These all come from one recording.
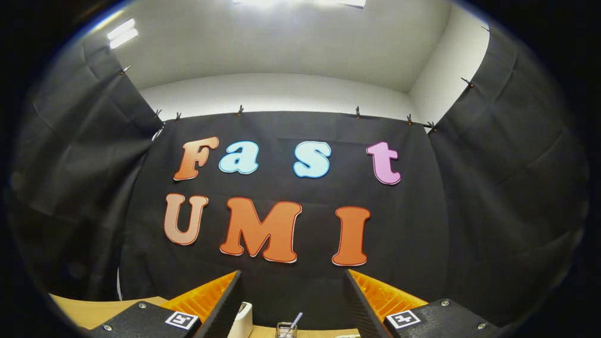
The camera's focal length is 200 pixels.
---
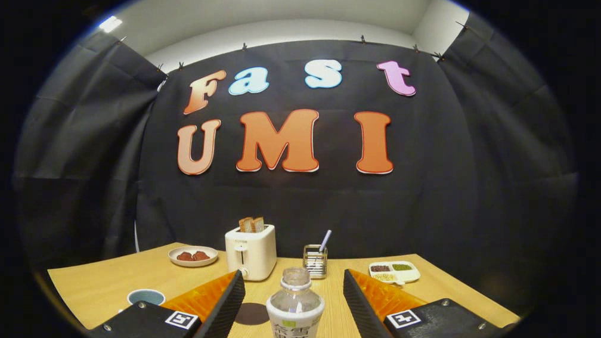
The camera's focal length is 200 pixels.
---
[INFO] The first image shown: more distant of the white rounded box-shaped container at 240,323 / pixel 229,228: Pixel 229,228.
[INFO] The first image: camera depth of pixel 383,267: 64 centimetres.
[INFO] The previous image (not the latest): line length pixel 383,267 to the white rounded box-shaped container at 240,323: 58 centimetres.
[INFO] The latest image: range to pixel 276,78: 80 centimetres.
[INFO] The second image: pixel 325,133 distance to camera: 72 centimetres.
